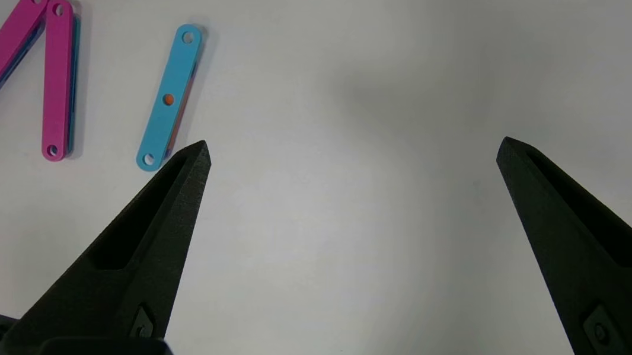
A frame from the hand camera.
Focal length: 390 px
Give an estimate of the distance between pixel (35, 186) and pixel (274, 306).
A: 23.1 centimeters B: 12.7 centimeters
Answer:
A
Depth to pixel (134, 31), please.
A: 18.7 centimeters B: 31.1 centimeters C: 51.7 centimeters D: 85.9 centimeters
Answer:
B
Based on this photo, what's the distance between pixel (405, 188) and pixel (485, 107)?
A: 8.6 centimeters B: 22.6 centimeters C: 14.0 centimeters
Answer:
A
Could you estimate how far pixel (294, 200) is from the camera?
A: 31.3 centimeters B: 16.8 centimeters
Answer:
A
What's the z-distance of pixel (405, 188) from the camera?
A: 57.0 centimeters B: 30.2 centimeters
Answer:
B
Need depth of pixel (35, 186) from the camera.
A: 33.6 centimeters B: 17.8 centimeters
Answer:
A
How far is pixel (274, 306) from where the picture was taken?
A: 32.5 centimeters B: 52.8 centimeters C: 20.0 centimeters D: 12.3 centimeters
Answer:
A
